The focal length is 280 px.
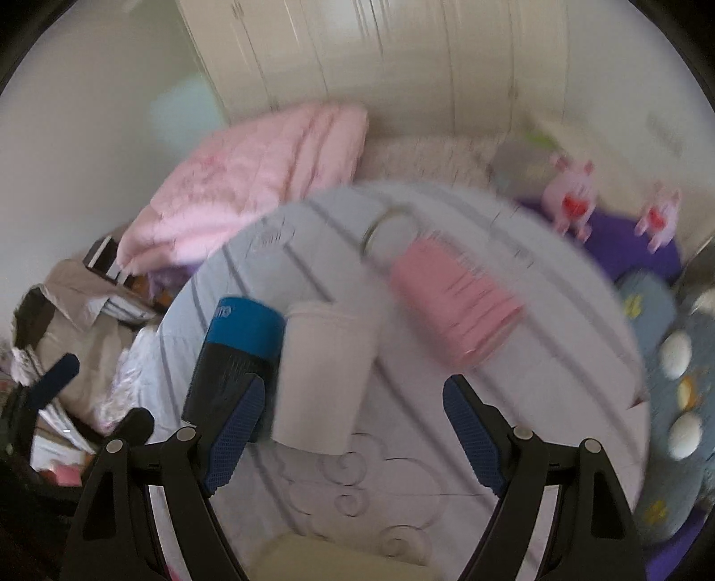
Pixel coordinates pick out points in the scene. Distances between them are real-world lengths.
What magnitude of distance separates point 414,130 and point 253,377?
6.183 ft

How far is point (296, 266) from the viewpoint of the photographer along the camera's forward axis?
0.287 metres

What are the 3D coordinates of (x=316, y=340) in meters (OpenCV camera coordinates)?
(-0.022, 0.020, 0.166)

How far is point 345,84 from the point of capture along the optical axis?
1.299m

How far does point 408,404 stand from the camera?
193mm

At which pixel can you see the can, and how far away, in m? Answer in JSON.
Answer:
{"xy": [233, 352], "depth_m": 0.182}

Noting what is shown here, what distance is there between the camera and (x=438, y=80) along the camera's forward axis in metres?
1.177

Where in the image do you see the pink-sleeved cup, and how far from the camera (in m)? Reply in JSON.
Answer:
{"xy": [442, 291], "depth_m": 0.173}

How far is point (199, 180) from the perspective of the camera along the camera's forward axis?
86.5 cm

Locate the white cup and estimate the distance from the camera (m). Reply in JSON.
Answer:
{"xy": [320, 375], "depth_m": 0.161}

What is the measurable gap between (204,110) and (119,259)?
7.383ft

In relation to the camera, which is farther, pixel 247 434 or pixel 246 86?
pixel 246 86

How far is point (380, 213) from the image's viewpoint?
0.306 m

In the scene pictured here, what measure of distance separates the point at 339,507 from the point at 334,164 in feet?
3.099

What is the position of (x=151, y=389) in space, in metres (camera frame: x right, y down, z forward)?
(-0.227, 0.093, 0.241)

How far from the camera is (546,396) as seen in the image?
0.167m

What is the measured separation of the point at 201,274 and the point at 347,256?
19.4 centimetres

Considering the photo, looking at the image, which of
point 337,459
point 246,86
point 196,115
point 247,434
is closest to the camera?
point 247,434

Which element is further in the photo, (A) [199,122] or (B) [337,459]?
(A) [199,122]

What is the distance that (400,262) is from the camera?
19.6cm
